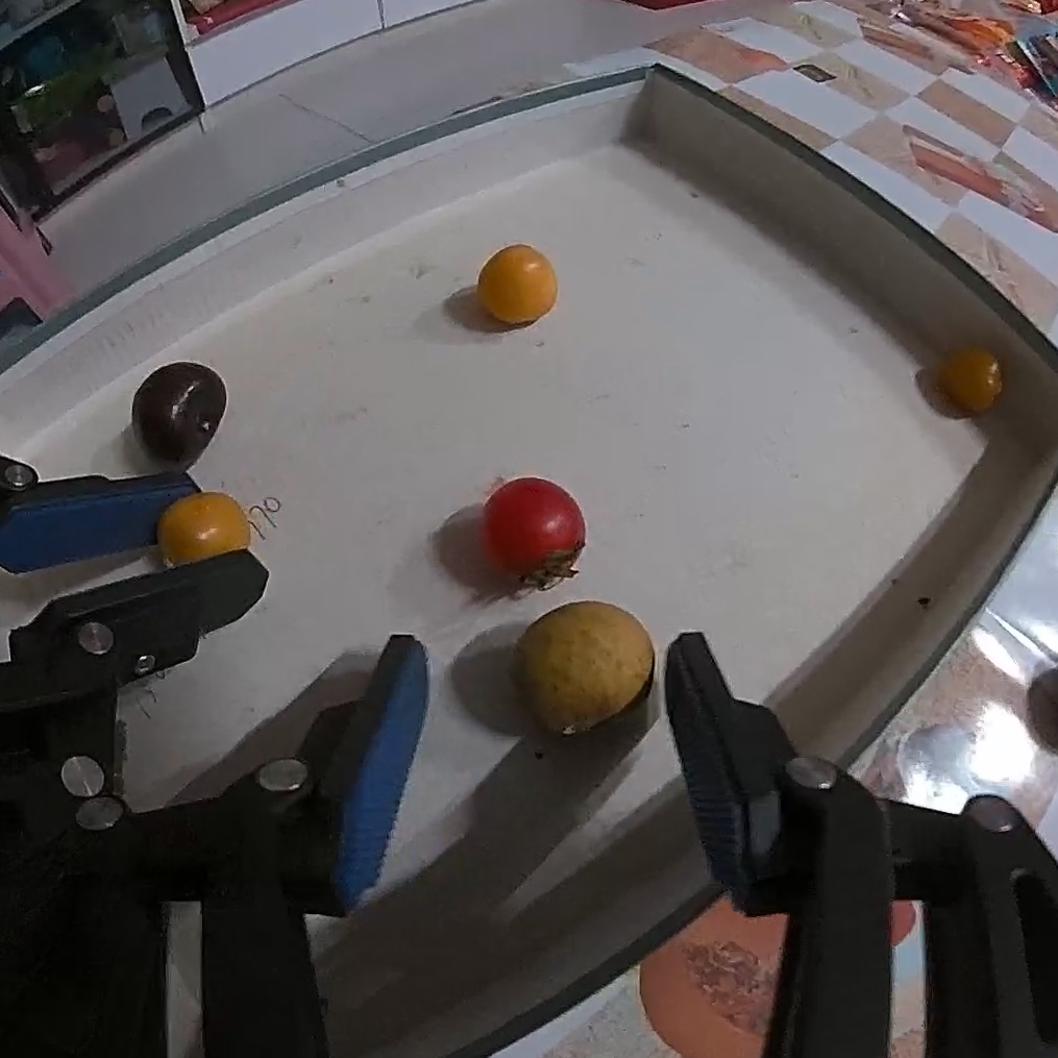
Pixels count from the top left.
In this photo, of the checkered tabletop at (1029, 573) and the yellowish fruit, the more distant one is the checkered tabletop.
To fit around the tomato, the fingers should spread 2.2 cm.
Relative to the camera, the tomato sits at a depth of 12.9 cm.
